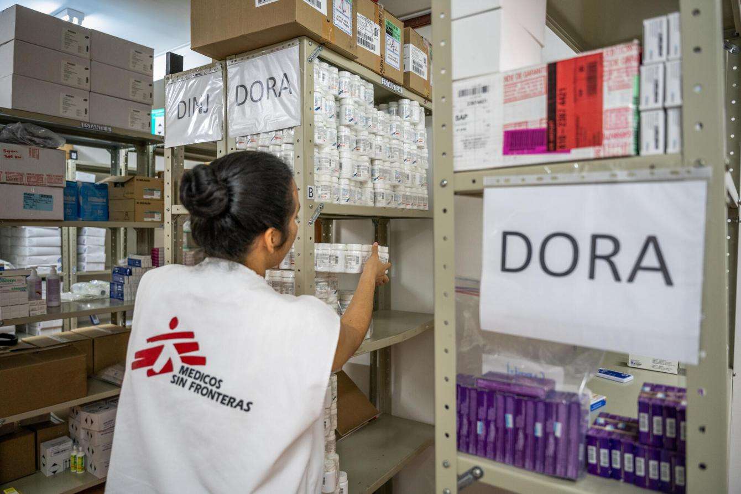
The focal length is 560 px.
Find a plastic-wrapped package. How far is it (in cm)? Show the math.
Position in the image: (521, 394)
Opposite edges: (457, 280), (579, 476)
Apparent size = √((579 − 457)² + (476 − 280)²) = 231 px
Actual size ≈ 35.6 cm
Depth = focal length × actual size ÷ apparent size = 560 × 35.6 ÷ 231 = 86.3 cm
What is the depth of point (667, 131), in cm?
73.8
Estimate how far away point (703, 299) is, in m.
0.723
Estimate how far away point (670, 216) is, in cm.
72.4
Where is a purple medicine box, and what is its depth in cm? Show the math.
Position in the image: (516, 384)
Opposite edges: (475, 380), (553, 388)
Apparent size = √((553 − 475)² + (388 − 380)²) = 78 px
Actual size ≈ 11.9 cm
Depth = focal length × actual size ÷ apparent size = 560 × 11.9 ÷ 78 = 85.4 cm
